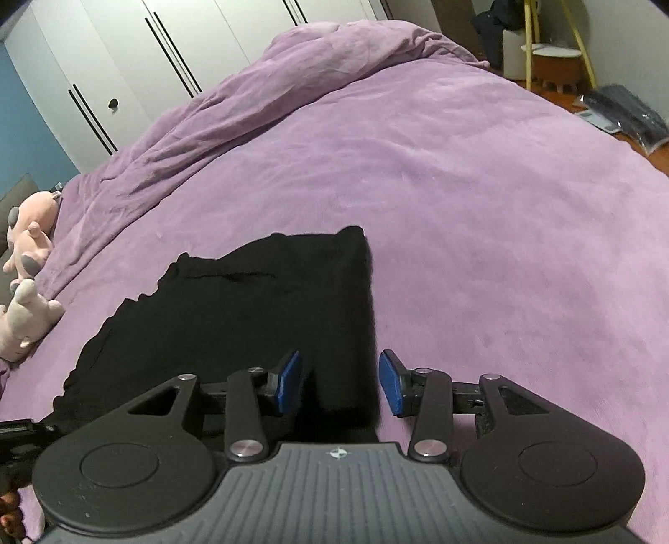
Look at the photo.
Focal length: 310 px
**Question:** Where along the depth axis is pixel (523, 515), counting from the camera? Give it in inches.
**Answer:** I'd estimate 1.3 in.

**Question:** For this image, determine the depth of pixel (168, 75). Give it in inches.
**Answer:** That's 55.9 in.

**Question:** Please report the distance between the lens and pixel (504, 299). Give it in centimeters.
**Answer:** Its depth is about 16.2 cm.

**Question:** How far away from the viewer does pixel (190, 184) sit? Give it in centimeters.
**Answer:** Roughly 60.2 cm.

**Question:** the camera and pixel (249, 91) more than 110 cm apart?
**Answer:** nope

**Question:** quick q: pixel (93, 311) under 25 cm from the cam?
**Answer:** nope

